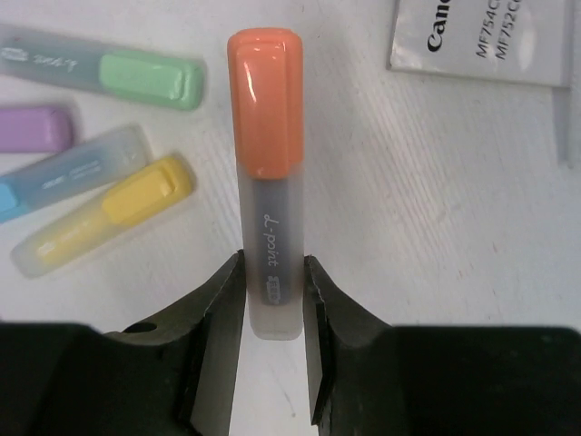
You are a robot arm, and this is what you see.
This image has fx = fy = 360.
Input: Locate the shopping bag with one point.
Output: I don't see any shopping bag in this image.
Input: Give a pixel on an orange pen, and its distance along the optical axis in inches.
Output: column 265, row 118, 4.1in
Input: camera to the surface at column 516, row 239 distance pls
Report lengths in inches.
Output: ~7.1in.
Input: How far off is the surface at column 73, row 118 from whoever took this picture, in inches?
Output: ~7.5in.
